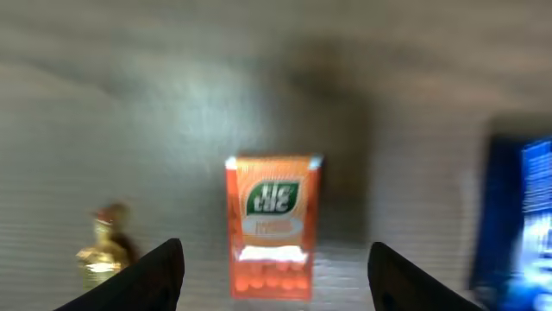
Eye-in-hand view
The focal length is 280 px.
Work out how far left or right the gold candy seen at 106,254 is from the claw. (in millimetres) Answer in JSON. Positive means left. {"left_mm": 75}
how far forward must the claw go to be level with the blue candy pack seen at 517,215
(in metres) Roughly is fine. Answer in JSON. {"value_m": 0.02}
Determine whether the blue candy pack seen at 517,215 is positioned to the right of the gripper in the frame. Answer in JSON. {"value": true}
